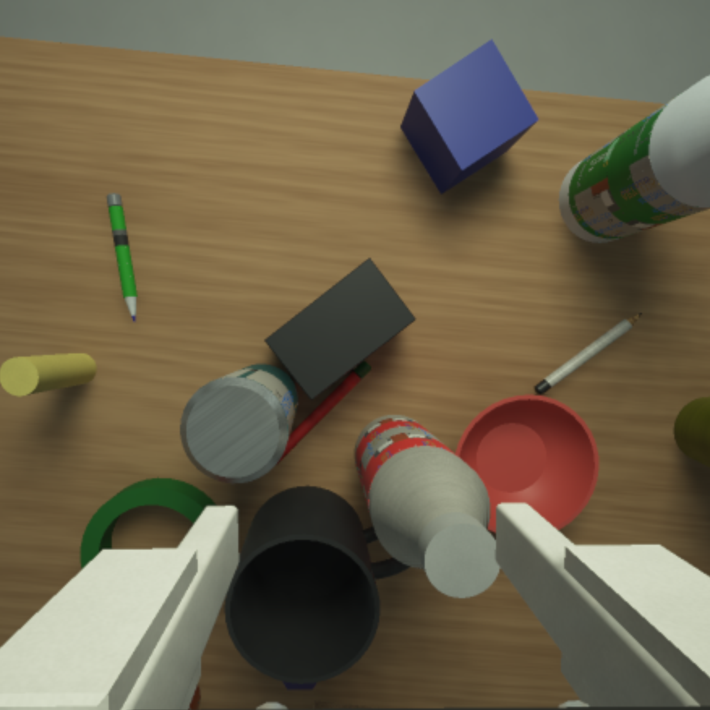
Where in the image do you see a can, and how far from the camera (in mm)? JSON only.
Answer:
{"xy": [240, 423], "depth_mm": 250}

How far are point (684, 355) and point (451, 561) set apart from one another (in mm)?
299

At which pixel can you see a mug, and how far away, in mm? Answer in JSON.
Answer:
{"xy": [305, 587], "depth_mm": 386}

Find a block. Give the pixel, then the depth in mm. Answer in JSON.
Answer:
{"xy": [341, 329], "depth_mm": 331}

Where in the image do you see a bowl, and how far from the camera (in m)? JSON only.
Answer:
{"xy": [532, 457], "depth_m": 0.395}

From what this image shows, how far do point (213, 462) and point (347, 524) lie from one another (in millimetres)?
122

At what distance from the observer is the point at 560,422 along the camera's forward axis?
1.248ft

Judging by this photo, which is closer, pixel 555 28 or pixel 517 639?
pixel 517 639

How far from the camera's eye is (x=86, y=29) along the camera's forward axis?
0.977 metres

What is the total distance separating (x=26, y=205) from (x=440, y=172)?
290 millimetres

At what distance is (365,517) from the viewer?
39.2 centimetres

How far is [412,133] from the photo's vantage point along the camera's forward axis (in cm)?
37.1

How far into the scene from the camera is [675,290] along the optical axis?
1.320 ft

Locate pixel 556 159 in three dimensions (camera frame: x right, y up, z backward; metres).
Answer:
(0.143, 0.139, -0.393)

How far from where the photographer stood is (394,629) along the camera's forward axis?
1.300ft

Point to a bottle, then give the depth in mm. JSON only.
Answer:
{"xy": [427, 504], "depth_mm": 229}

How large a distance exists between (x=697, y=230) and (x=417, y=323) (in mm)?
214

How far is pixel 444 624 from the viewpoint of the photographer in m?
0.399

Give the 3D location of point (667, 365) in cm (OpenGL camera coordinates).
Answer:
(23.1, -0.9, -40.4)

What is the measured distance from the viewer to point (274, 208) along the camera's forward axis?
0.380 meters

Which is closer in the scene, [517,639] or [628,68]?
[517,639]

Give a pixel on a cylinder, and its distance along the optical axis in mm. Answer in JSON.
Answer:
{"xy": [46, 373], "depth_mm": 303}
